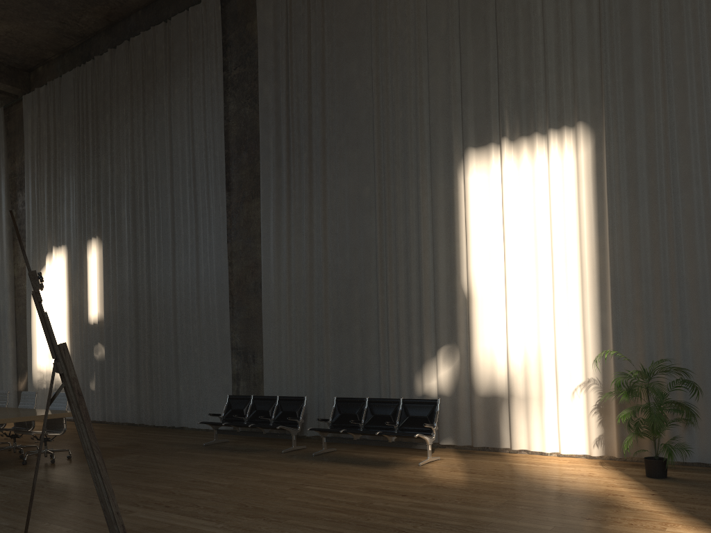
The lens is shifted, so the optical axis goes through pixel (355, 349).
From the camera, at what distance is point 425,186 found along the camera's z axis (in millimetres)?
9379

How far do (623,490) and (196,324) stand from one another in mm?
8787

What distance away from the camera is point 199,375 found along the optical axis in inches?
486

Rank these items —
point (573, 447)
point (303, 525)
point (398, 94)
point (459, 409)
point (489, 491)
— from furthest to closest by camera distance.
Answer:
point (398, 94) → point (459, 409) → point (573, 447) → point (489, 491) → point (303, 525)

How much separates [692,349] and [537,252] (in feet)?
7.50

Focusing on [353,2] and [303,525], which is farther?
[353,2]

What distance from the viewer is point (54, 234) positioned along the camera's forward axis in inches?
608

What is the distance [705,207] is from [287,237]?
21.4ft

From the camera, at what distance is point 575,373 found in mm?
8055

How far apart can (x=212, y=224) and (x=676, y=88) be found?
8230mm

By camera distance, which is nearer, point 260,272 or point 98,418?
point 260,272

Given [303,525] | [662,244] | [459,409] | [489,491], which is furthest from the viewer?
[459,409]

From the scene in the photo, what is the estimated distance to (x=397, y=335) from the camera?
31.7 ft

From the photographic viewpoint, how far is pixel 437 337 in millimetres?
9198

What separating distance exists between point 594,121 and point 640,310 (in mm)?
2548

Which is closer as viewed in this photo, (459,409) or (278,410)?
(459,409)

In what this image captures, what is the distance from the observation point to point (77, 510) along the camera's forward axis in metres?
6.04

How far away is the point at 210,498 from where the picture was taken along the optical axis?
6.40 meters

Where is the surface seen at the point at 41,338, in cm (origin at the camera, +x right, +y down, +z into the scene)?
(-820, -28, 1592)

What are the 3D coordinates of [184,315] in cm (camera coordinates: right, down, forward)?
(-352, -69, 1257)

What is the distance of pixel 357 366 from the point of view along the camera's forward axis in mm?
10105

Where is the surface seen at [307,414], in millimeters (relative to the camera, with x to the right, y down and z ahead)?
(-841, 1146, 10639)

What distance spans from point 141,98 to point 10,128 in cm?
629
